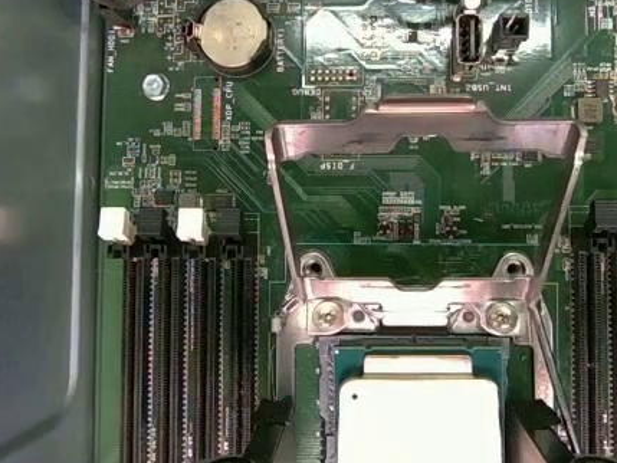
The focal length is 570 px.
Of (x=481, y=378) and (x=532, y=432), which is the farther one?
(x=481, y=378)

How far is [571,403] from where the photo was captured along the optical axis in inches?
5.96

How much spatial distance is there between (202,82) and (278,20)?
0.094ft

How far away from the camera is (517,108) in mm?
154

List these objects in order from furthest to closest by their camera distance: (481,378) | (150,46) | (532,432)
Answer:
(150,46) → (481,378) → (532,432)

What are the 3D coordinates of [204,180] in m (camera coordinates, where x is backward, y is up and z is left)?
(-0.167, 0.015, 0.029)

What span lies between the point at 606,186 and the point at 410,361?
0.238 ft

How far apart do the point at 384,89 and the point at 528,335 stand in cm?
7.9

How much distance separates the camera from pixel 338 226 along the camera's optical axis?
0.528 feet

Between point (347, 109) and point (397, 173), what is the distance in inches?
0.91

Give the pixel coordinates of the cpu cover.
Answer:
[424,117]

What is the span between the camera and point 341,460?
5.99 inches

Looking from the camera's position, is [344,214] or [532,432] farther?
[344,214]

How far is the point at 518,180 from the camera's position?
0.15 meters

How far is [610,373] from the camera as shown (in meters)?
0.15

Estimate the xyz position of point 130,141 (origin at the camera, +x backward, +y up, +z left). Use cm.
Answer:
(-17.0, 2.6, 5.2)

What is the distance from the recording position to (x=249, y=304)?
162mm

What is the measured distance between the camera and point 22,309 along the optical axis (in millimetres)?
143
